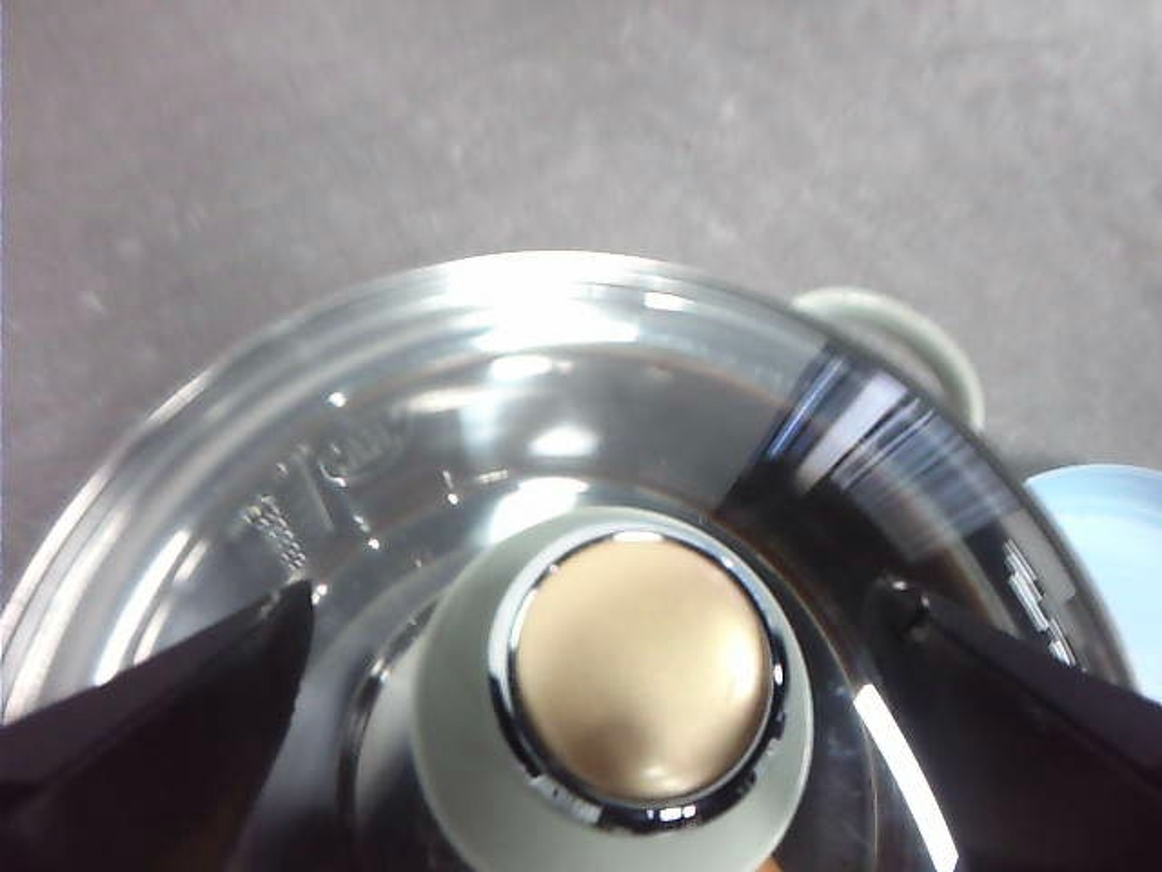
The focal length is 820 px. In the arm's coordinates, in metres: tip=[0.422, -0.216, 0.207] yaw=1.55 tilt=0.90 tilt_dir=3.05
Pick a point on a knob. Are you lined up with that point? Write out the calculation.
Knob: pixel (638, 663)
Where the gripper would land if lowered vertically: (594, 603)
Gap right in the image ≈ 0.006 m
Gap up in the image ≈ -0.011 m
Image right, in the arm's axes = (cos(yaw), sin(yaw)) = (cos(1.55), sin(1.55)) = (0.021, 1.000)
Image up, in the arm's axes = (-sin(yaw), cos(yaw)) = (-1.000, 0.021)
Move = gap right · image right + gap up · image up = 0.006 · (0.021, 1.000) + (-0.011) · (-1.000, 0.021) = (0.011, 0.006) m
Target = tip + move = (0.422, -0.216) + (0.011, 0.006) = (0.433, -0.210) m
Distance to move = √(0.011² + 0.006²) = 0.013 m
Lined up (within 0.02 m)? 0.013 < 0.02, so yes
